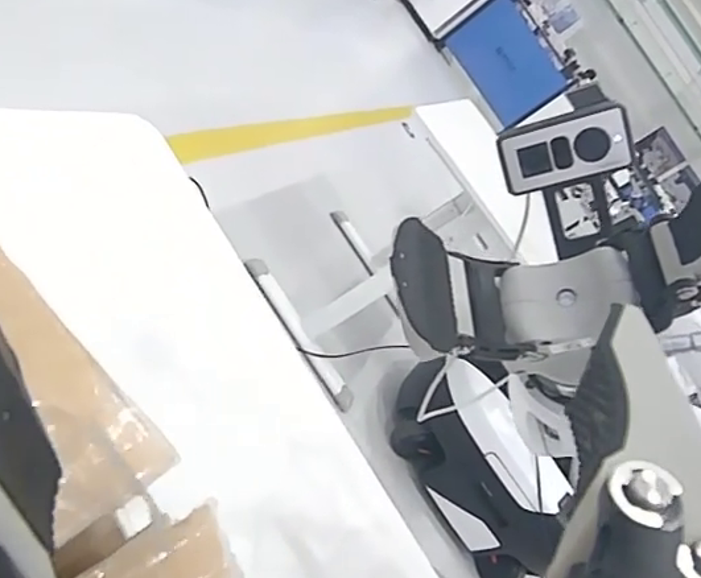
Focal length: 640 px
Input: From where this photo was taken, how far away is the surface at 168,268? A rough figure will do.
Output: 0.5 m.
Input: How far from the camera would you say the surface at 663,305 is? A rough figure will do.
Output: 0.3 m, roughly.
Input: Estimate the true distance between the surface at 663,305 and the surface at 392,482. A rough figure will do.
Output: Just about 1.6 m.
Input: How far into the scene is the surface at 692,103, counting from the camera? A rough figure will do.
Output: It's roughly 7.4 m from the lens.
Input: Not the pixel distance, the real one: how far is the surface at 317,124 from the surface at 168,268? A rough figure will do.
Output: Best guess: 2.5 m.
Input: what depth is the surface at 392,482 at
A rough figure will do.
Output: Maybe 1.8 m.
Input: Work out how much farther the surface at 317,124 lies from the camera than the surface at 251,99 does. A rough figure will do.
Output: I'd say 0.4 m.
